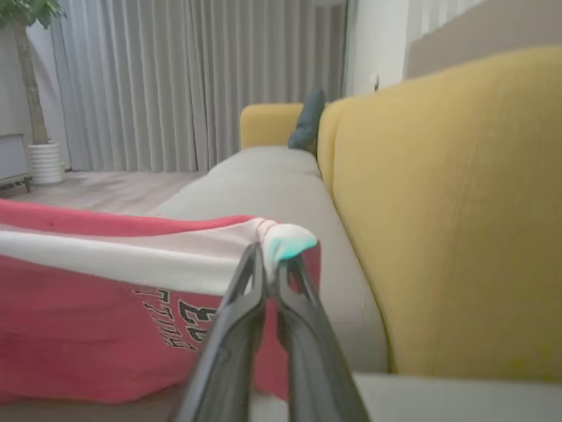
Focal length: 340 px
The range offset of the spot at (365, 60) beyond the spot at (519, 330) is 202 centimeters.
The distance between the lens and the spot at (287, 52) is 345 centimeters.
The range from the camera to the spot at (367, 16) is 236 centimeters.
